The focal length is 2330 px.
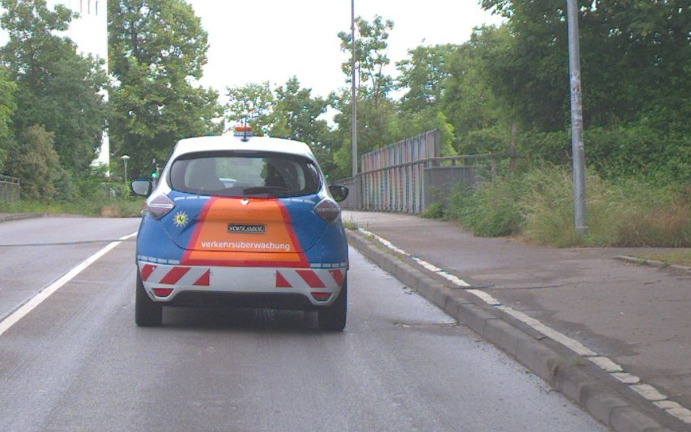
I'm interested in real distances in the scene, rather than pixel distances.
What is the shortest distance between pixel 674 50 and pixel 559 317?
22.4 meters

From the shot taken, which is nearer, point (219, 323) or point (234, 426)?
point (234, 426)

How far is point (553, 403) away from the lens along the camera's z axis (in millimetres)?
13752

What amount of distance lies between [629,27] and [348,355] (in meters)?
24.4

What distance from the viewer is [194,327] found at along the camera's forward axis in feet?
58.5

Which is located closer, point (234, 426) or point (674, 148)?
point (234, 426)

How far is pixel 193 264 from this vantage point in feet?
57.7

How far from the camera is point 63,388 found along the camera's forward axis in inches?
556

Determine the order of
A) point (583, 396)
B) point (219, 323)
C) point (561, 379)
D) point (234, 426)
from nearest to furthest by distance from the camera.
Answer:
point (234, 426) < point (583, 396) < point (561, 379) < point (219, 323)

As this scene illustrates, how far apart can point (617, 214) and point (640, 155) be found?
21.0 feet

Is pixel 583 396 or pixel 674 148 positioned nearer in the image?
pixel 583 396

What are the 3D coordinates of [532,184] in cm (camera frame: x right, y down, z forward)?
(293, -50, 3683)

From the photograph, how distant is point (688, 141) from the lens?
3940 centimetres

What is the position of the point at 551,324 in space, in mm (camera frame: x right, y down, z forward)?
(1563, 814, 17829)

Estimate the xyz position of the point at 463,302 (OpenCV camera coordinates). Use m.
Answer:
(1.10, 0.80, 21.73)

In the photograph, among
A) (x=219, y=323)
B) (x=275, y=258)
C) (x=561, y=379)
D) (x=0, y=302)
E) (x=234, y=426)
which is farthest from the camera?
(x=0, y=302)

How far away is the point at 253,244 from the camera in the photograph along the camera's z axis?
17631 mm

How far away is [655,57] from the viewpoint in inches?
1609

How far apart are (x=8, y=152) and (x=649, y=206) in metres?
41.5

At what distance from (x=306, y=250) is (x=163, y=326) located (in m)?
1.25

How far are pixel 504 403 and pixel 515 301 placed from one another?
23.1 feet

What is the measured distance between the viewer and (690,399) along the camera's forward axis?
508 inches

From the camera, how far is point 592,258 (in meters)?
27.3
